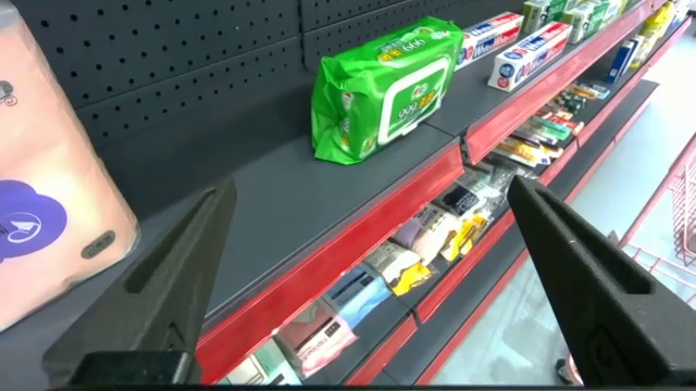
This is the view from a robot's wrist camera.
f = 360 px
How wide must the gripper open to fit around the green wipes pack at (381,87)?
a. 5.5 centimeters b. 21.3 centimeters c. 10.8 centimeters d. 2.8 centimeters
c. 10.8 centimeters
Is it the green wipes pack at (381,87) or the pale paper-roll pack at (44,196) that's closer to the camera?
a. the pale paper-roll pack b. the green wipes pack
a. the pale paper-roll pack
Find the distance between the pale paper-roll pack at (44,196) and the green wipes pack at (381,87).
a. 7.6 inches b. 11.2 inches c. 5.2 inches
b. 11.2 inches
